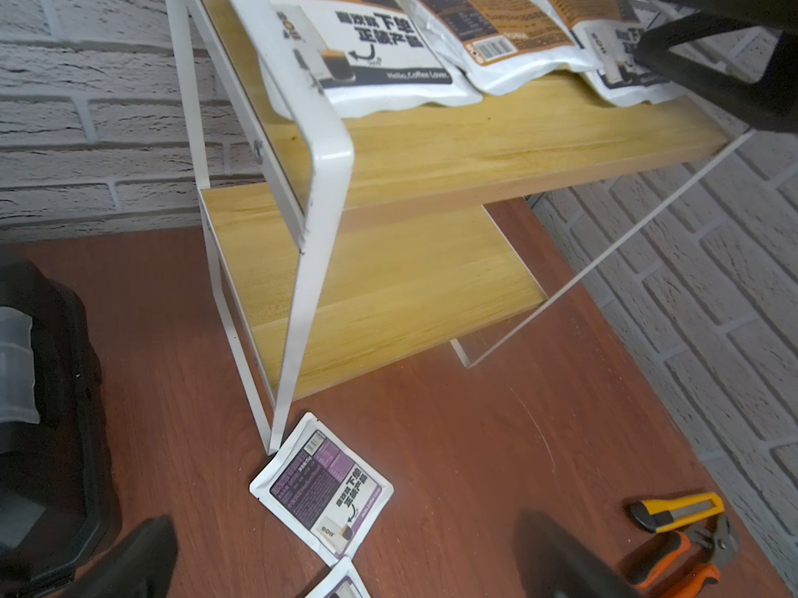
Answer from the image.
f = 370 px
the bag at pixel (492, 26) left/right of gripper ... right
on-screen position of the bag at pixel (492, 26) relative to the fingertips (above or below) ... above
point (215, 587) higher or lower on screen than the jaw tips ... lower
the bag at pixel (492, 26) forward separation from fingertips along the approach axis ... 153 mm
